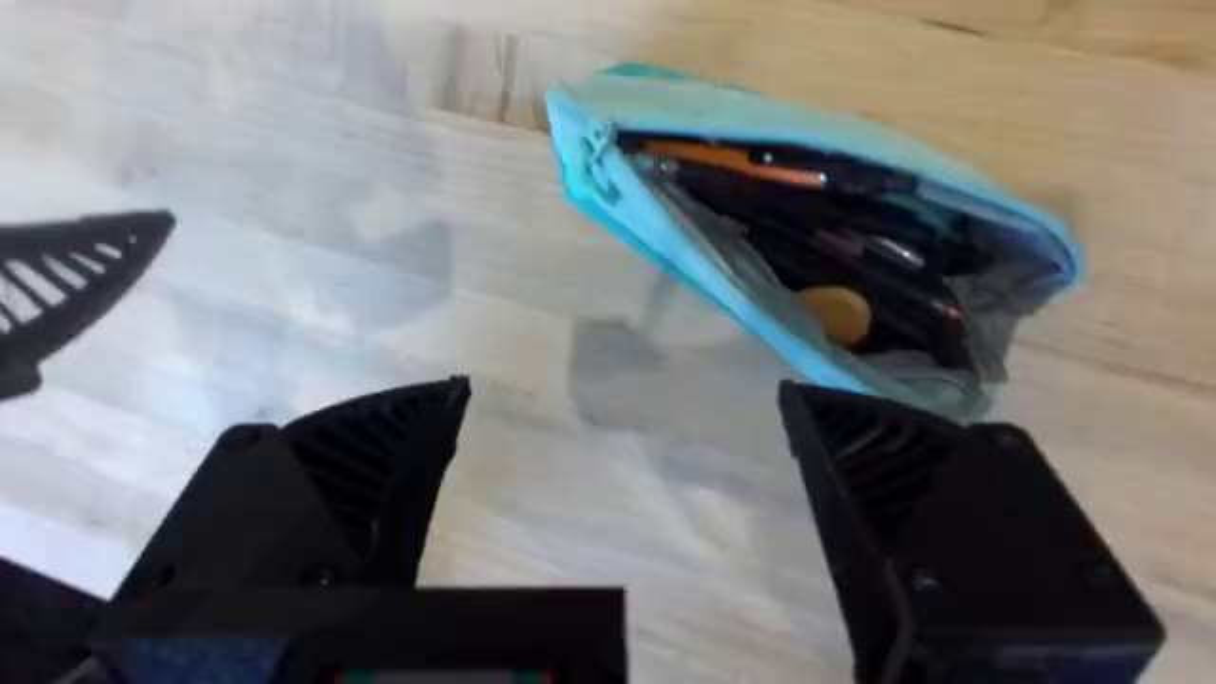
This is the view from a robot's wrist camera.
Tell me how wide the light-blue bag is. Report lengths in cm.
8.5
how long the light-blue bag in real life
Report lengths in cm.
22.1
